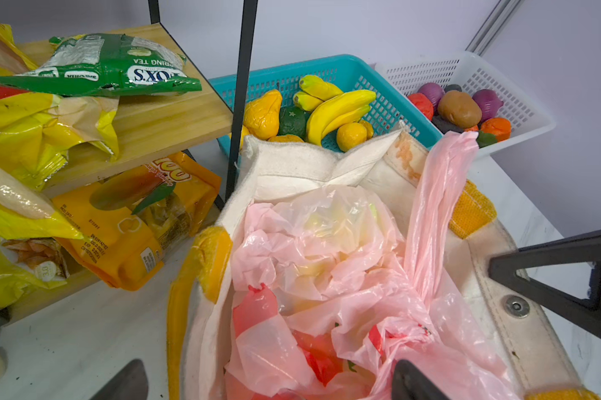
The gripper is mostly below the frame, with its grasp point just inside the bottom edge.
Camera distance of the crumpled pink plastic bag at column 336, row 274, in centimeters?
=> 20.5 cm
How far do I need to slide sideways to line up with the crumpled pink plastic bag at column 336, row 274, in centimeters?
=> right: 4.7 cm
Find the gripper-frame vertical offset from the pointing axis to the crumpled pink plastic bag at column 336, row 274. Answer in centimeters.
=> down: 3.9 cm
